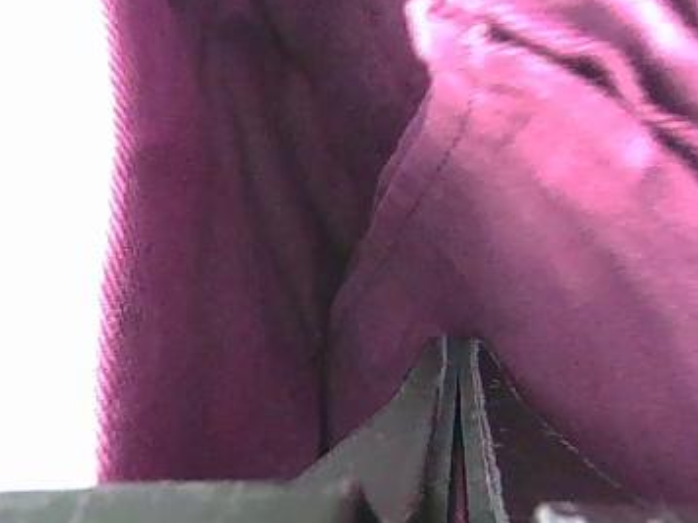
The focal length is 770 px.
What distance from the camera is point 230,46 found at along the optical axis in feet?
0.58

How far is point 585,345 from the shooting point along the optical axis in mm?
115

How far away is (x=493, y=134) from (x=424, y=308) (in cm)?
6.1

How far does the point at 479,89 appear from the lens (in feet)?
0.33

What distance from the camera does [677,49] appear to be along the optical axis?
0.226 feet

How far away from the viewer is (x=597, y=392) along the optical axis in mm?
116

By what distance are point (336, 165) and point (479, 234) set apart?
0.06 m

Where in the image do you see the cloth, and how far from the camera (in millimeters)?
(610,165), 83 millimeters

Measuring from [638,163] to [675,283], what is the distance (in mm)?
16

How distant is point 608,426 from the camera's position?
0.12 m

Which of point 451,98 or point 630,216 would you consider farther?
point 451,98

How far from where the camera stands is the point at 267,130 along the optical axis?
0.18m

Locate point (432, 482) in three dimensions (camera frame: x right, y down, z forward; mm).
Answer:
(9, 23, 78)

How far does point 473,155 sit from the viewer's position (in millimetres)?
117

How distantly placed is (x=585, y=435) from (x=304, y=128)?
9.8cm

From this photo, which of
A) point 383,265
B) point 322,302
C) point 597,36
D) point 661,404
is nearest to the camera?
point 597,36

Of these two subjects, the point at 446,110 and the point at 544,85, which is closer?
the point at 544,85

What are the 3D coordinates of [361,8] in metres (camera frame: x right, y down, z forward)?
(0.003, -0.050, 0.152)
